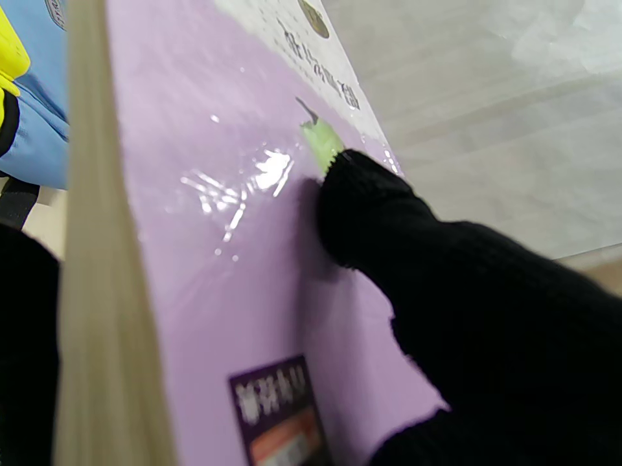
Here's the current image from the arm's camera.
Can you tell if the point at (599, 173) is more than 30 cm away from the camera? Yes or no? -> Yes.
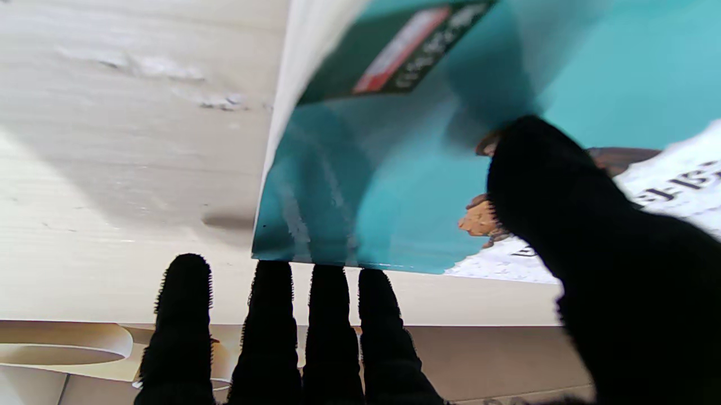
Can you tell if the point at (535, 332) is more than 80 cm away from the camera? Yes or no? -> No.
